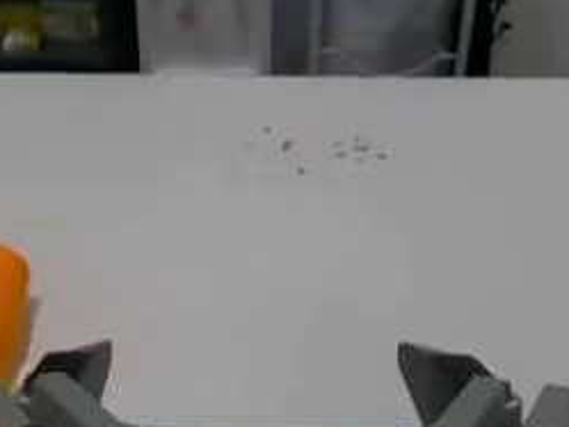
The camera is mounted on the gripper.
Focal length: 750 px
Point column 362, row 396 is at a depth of 0.33 m.
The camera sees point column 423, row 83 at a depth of 0.62 m.
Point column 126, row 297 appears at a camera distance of 0.38 m.
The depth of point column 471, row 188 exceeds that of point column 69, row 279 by 0.09 m.
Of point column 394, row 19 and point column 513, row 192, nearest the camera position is point column 513, row 192.
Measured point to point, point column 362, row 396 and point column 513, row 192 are 0.20 m apart.
